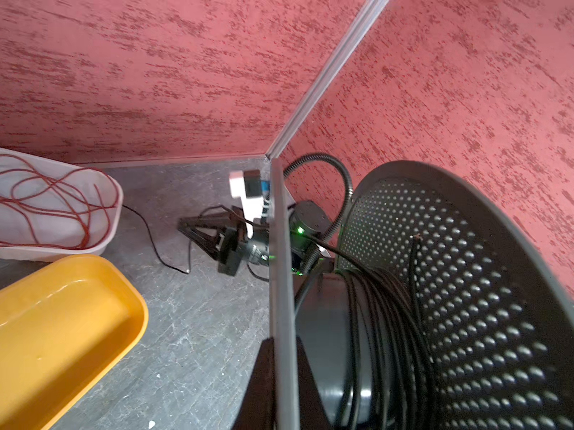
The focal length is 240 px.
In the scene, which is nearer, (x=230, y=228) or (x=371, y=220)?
(x=371, y=220)

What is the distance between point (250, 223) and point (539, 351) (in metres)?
0.337

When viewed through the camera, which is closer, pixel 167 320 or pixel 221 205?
pixel 167 320

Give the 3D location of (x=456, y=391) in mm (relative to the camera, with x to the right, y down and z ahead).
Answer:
(62, 60, 90)

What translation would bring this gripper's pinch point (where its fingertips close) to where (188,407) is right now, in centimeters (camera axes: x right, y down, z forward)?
(-16.1, 25.1, 30.7)

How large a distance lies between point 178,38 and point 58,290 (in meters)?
0.448

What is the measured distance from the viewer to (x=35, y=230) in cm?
40.1

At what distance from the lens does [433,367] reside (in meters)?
0.101

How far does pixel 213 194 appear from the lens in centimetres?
67.2

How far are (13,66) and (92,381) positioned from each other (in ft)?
1.392

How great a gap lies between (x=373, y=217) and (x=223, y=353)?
0.448 metres

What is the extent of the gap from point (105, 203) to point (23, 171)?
4.88 inches

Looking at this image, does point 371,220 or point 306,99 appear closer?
point 371,220

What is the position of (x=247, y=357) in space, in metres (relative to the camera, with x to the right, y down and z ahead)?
(-0.082, 0.274, 0.499)

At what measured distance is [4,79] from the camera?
1.114ft

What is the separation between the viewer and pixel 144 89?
1.538 ft

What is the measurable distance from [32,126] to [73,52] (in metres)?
0.157

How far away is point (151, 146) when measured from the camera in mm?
597

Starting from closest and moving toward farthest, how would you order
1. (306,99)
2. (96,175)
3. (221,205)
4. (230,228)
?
(230,228) → (96,175) → (221,205) → (306,99)

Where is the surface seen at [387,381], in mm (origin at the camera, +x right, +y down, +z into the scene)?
(41, 63, 100)

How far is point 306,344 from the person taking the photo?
0.334 ft

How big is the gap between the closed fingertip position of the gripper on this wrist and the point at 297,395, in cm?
3.0

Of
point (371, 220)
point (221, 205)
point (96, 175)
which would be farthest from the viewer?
point (221, 205)

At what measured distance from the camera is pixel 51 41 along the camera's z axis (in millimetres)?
334

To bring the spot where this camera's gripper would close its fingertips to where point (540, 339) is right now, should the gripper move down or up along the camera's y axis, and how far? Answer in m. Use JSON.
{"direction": "up", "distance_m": 0.021}

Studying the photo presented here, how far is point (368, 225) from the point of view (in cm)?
16.0

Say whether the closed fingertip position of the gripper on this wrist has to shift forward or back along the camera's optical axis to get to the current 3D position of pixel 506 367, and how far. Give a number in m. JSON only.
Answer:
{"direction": "back", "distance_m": 0.022}
